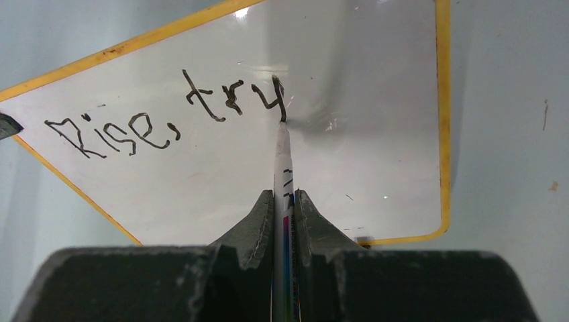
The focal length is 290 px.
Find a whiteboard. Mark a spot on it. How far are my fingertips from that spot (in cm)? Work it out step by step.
Where the fingertips would meet: at (285, 195), depth: about 14.9 cm
Whiteboard: at (166, 164), depth: about 21.6 cm
Forward = object depth - fingertip depth = 21.6 - 14.9 = 6.7 cm
Right of the fingertips: about -9.0 cm
Down from the fingertips: about -1.5 cm
Straight-line distance = sqrt(forward^2 + right^2 + down^2) = sqrt(6.7^2 + (-9.0)^2 + (-1.5)^2) = 11.3 cm
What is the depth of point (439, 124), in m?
0.166
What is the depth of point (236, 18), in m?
0.139
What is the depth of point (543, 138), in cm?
23.7
